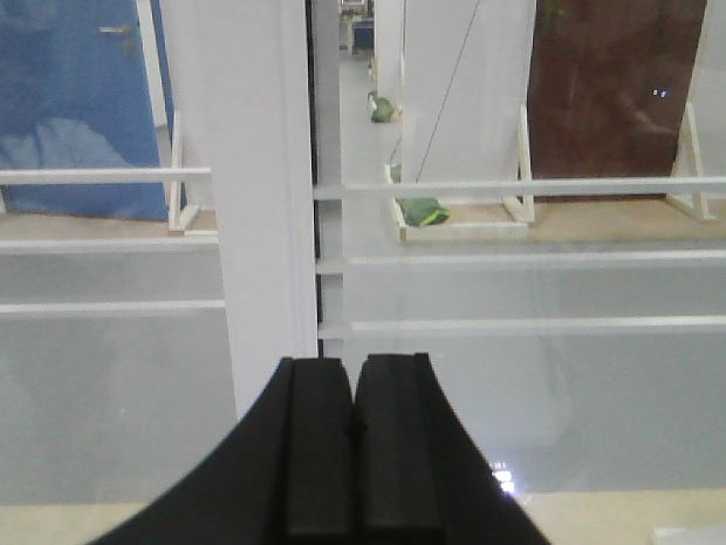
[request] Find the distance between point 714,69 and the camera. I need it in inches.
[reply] 17 inches
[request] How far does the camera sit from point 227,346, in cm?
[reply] 53 centimeters
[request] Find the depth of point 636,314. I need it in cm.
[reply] 53 centimeters
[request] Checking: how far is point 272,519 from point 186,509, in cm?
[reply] 1 centimeter
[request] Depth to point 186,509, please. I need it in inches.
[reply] 3 inches
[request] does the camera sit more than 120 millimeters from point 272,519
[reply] no
